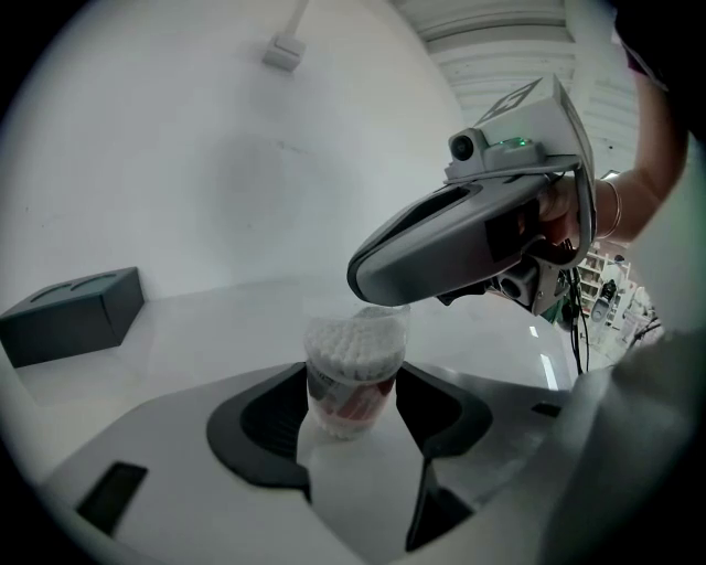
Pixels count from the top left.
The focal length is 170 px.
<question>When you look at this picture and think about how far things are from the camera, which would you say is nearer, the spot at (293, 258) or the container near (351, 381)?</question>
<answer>container near (351, 381)</answer>
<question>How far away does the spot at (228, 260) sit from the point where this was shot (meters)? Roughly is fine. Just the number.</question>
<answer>0.28</answer>
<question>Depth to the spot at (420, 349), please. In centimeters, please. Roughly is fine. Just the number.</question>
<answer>19</answer>
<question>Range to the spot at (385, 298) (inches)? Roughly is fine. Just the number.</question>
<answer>3</answer>
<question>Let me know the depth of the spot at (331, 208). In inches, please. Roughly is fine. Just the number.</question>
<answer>17</answer>
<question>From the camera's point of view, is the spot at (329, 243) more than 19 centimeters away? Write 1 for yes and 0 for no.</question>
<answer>1</answer>
